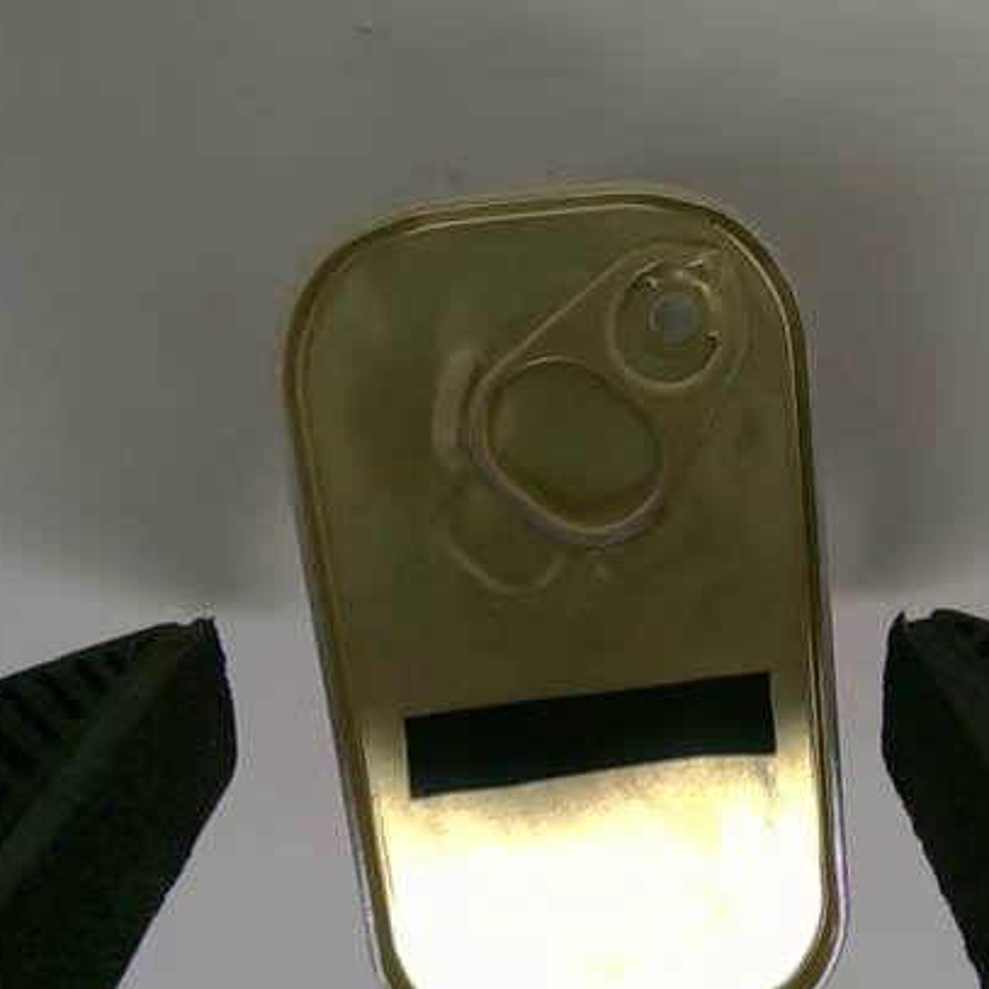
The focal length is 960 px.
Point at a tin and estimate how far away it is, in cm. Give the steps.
Location: (577, 560)
Edge pixels: (319, 653), (827, 607)
Size in the image = √((827 - 319)² + (653 - 607)²) = 510 px
Physical size ≈ 6.0 cm
Depth = focal length × physical size / size in the image = 960 × 6.0 / 510 = 11.3 cm
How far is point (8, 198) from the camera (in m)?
0.140
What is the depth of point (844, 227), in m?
0.145
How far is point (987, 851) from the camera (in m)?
0.086
